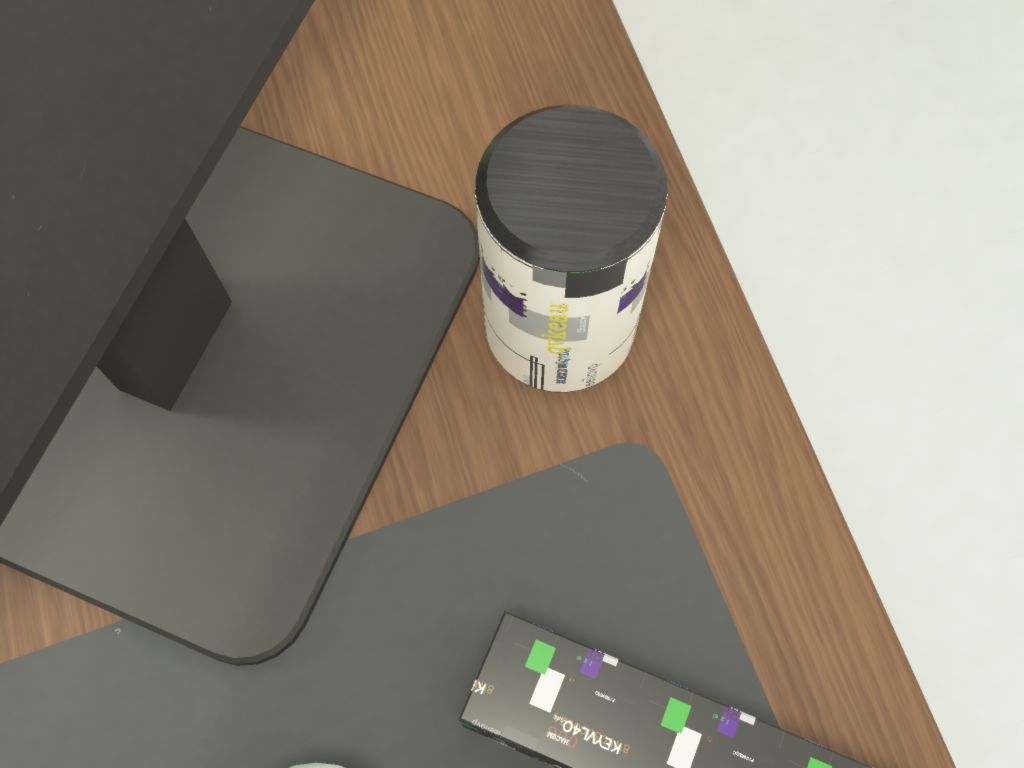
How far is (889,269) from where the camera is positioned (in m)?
1.276

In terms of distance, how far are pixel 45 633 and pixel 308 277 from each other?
18.1 cm

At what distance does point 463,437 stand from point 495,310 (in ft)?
0.221

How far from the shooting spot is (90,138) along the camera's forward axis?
12.81 inches

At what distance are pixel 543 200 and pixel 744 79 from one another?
1077 millimetres

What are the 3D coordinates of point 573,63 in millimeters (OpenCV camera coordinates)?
(30, -156, 544)

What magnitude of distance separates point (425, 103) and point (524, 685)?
282 millimetres

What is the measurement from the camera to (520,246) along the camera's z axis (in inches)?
14.67

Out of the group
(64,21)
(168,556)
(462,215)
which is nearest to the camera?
(64,21)

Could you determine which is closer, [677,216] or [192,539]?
[192,539]

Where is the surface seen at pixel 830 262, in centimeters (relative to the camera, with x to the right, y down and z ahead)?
(36.5, -13.9, 128.0)

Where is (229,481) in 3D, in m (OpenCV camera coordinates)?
(-0.116, 0.040, 0.457)

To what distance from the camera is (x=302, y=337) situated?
48.0cm

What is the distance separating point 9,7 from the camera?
10.76 inches

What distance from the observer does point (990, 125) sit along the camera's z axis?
1345 millimetres

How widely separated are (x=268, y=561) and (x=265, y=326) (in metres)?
0.103

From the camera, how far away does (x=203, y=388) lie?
0.472m

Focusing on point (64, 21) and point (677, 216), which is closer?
point (64, 21)

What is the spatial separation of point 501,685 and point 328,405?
141 millimetres

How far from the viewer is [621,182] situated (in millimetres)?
380

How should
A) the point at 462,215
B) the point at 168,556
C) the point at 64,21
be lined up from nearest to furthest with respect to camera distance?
the point at 64,21, the point at 168,556, the point at 462,215

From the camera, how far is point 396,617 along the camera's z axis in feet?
1.466

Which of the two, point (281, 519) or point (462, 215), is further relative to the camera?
point (462, 215)
